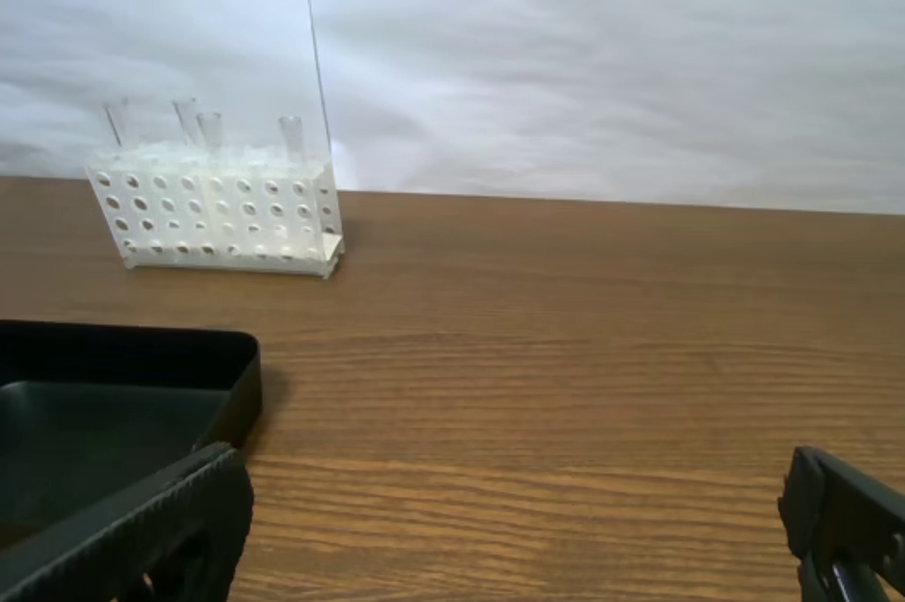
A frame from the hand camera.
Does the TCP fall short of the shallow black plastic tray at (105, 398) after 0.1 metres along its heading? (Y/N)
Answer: Y
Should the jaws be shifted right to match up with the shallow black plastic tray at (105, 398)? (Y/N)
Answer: N
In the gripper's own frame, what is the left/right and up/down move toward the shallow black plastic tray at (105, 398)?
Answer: 0.258 metres left, 0.136 metres down
